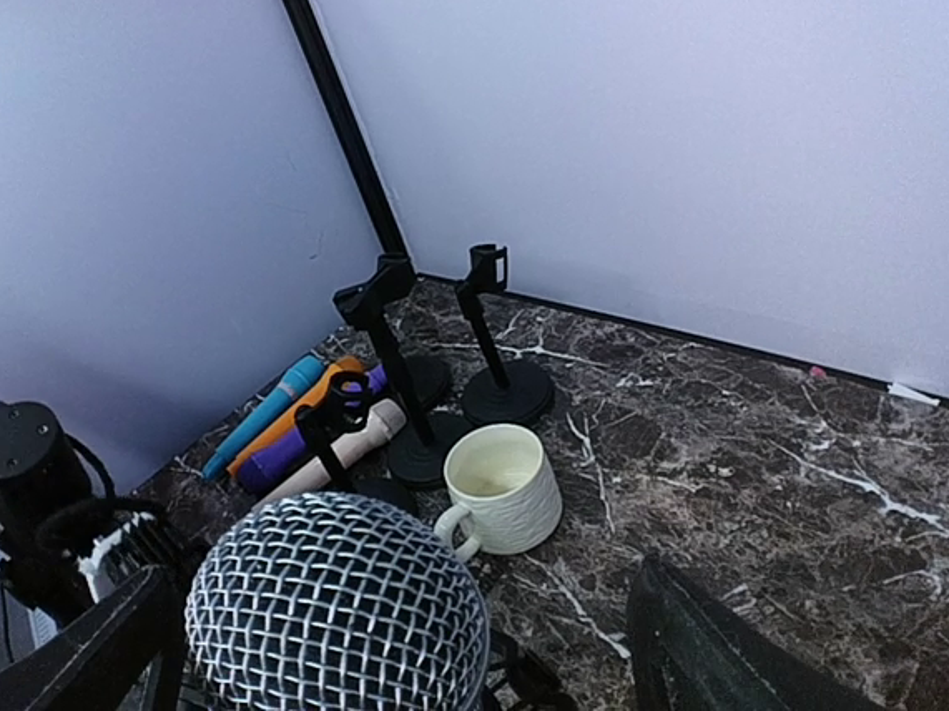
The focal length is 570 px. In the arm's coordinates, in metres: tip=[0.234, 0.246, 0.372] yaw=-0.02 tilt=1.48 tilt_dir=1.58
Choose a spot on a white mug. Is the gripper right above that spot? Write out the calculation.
White mug: pixel (507, 507)
Spot straight below the gripper: (407, 602)
Error right in the picture ≈ -0.006 m, after correcting for the viewing angle (in raw pixels, the point is right of the landing spot)
Error up in the picture ≈ 0.254 m
Picture right, in the arm's axes = (cos(yaw), sin(yaw)) = (cos(-0.02), sin(-0.02)) = (1.000, -0.020)
Picture up, in the arm's axes = (-sin(yaw), cos(yaw)) = (0.020, 1.000)
Move = error right × picture right + error up × picture up = -0.006 × (1.000, -0.020) + 0.254 × (0.020, 1.000) = (-0.001, 0.254) m
Target = tip + move = (0.234, 0.246) + (-0.001, 0.254) = (0.233, 0.500) m
Length of the move = √((-0.001)² + 0.254²) = 0.254 m
Lined up (within 0.02 m)? 0.254 ≥ 0.02, so no
